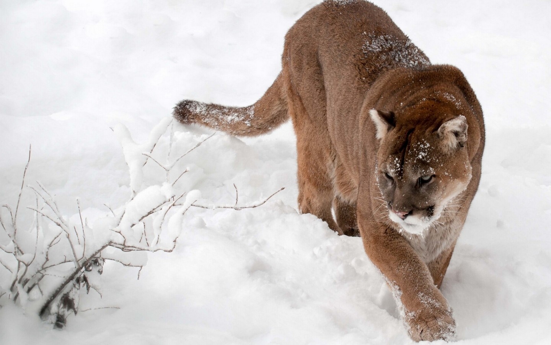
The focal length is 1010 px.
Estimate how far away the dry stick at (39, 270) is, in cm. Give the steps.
Edge pixels: (61, 231), (13, 301)
True span ≈ 39.3 cm
Apparent span = √((61 − 13)² + (301 − 231)²) = 85 px
Distance = focal length × true span / apparent span = 1010 × 39.3 / 85 = 467.0 cm
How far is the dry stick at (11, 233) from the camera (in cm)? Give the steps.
Edge pixels: (9, 207), (9, 253)
True span ≈ 21.2 cm
Apparent span = 253 − 207 = 46 px
Distance = focal length × true span / apparent span = 1010 × 21.2 / 46 = 465.5 cm
